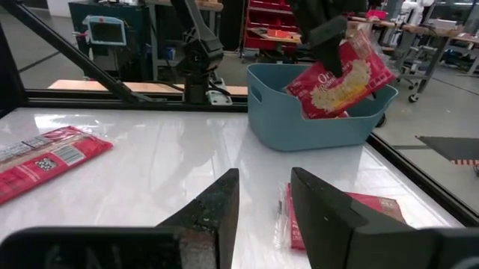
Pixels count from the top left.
How far must I push the gripper forward so the fingertips line up with the popcorn bag at pixel [340, 81]?
A) 34 cm B) 21 cm
Answer:
A
Euclidean distance, fingertips → the teal basket at pixel [313, 123]?
A) 32 cm B) 17 cm
Answer:
A
Tell me which way, left or right, the TCP should go for the popcorn bag at pixel [340, 81].
A) right B) left
Answer:
A
